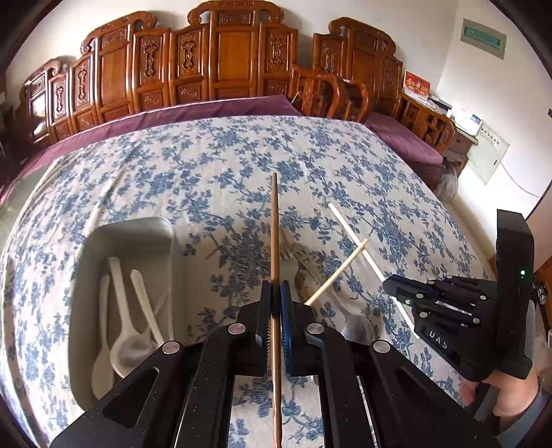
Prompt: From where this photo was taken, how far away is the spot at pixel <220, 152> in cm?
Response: ~39.2 cm

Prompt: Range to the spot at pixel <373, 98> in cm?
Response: ~62.3 cm

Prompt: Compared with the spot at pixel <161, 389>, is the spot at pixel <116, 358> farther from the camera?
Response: yes

